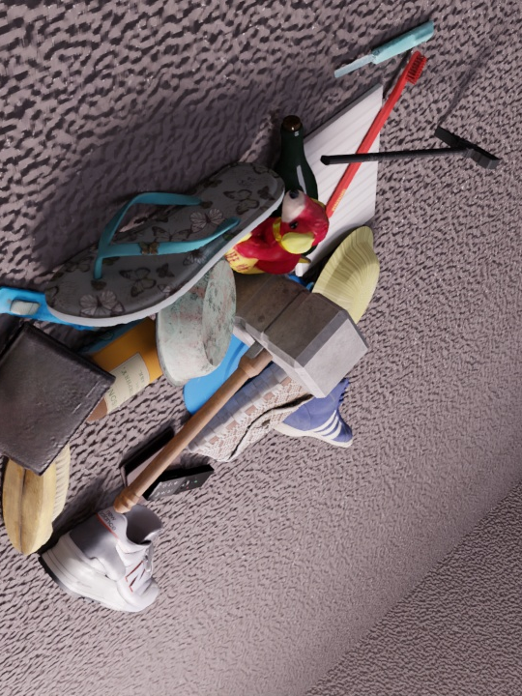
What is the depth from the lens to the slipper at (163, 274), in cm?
80.7
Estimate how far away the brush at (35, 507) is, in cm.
93.0
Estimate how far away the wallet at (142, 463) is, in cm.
114.3
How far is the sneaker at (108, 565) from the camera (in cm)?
114.1
